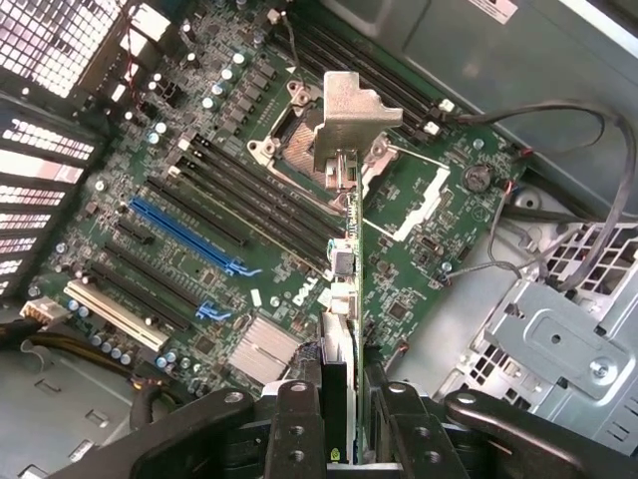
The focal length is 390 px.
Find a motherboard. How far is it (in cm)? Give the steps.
Position in the image: (189, 264)
Opposite edges: (122, 123), (427, 315)
Apparent size = sqrt((427 - 122)^2 + (315 - 123)^2) = 360 px
Real size ≈ 28.6 cm
Depth = focal length * real size / apparent size = 390 * 28.6 / 360 = 31.0 cm
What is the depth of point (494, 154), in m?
0.31
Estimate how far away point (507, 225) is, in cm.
33.5
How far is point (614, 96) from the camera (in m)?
0.21
